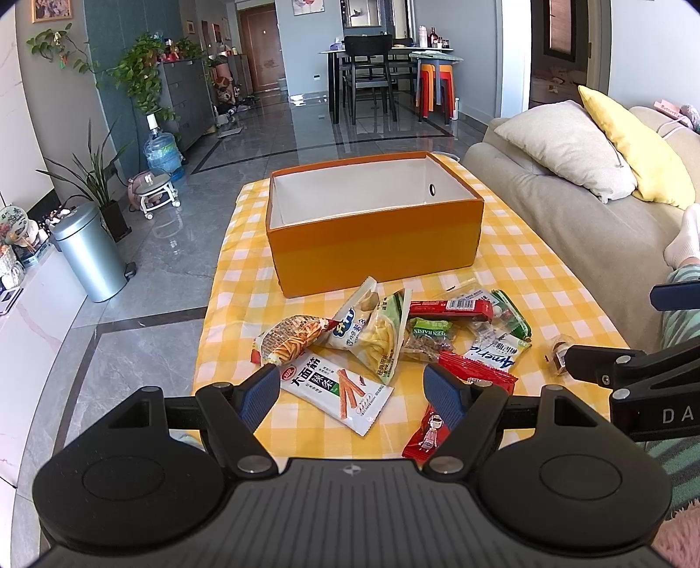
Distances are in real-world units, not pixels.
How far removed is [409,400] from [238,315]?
263mm

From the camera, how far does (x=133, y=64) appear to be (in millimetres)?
1603

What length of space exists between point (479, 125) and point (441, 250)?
2.579 metres

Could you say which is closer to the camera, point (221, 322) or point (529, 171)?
point (221, 322)

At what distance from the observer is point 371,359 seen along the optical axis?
1.138ft

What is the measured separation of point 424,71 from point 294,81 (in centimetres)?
255.1

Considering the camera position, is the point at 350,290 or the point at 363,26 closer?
the point at 350,290

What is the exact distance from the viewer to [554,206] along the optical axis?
0.679 m

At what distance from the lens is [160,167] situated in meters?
2.017

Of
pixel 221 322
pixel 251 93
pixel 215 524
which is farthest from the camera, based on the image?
pixel 251 93

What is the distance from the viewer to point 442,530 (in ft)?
0.139

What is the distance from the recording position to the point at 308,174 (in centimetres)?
55.8

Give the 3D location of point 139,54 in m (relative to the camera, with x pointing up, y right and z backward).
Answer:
(1.877, -1.673, -1.625)

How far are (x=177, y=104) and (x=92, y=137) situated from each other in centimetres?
96.0

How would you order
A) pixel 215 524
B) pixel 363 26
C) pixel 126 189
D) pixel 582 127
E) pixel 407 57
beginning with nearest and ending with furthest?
pixel 215 524, pixel 582 127, pixel 126 189, pixel 407 57, pixel 363 26

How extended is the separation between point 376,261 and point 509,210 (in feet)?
1.194

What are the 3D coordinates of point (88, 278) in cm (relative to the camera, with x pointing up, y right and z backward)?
(6.3, -114.7, -108.2)

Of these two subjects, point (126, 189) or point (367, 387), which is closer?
point (367, 387)

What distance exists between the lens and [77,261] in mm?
1015

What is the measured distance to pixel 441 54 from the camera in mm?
2232

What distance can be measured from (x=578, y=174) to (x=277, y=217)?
0.749m

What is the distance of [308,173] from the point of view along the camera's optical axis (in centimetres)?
55.6

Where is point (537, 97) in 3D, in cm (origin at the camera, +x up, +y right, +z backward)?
(201.8, 189.8, -251.6)
